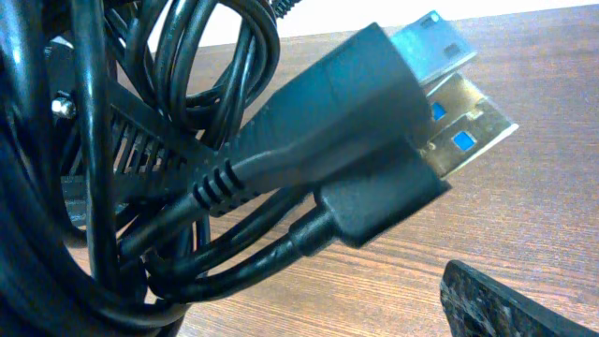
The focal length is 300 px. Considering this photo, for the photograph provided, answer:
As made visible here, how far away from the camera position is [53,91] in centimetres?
11.0

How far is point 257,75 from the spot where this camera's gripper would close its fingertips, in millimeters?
92

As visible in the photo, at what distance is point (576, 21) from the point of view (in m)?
0.424

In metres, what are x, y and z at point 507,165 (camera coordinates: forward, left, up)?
(0.342, -0.239, 0.002)

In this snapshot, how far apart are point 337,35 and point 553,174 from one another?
40.1cm

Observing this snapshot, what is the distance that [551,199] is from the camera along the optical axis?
12.21 inches

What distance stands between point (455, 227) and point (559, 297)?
9.8 cm

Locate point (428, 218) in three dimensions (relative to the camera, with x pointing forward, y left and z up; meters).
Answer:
(0.336, -0.145, -0.057)

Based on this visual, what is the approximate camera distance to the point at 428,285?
30.1 cm

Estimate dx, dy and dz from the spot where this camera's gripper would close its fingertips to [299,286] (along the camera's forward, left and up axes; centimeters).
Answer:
(24.2, -0.3, -9.8)

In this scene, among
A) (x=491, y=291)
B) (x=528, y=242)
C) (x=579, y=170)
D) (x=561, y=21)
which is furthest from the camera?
(x=561, y=21)

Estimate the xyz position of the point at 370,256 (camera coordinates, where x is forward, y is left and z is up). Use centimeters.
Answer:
(33.2, -8.0, -9.9)

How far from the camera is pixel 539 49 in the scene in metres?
0.415

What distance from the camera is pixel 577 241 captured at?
285mm

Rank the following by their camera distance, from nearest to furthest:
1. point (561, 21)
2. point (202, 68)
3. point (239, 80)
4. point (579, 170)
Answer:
point (239, 80), point (579, 170), point (561, 21), point (202, 68)

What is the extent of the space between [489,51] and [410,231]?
30.3 centimetres

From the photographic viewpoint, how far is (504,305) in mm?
68

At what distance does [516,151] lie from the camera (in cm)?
34.8

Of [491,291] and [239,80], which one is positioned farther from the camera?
[239,80]

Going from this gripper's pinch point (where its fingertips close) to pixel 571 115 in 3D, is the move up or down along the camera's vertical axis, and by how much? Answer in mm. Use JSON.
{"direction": "up", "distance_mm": 95}

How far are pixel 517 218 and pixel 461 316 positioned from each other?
11.37 inches

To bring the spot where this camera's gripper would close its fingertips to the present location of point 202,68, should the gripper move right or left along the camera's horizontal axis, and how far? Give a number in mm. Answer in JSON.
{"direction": "left", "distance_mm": 198}

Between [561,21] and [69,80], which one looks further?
[561,21]

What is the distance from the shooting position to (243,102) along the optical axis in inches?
5.61

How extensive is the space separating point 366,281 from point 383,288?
0.018 m

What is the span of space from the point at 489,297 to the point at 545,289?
279mm
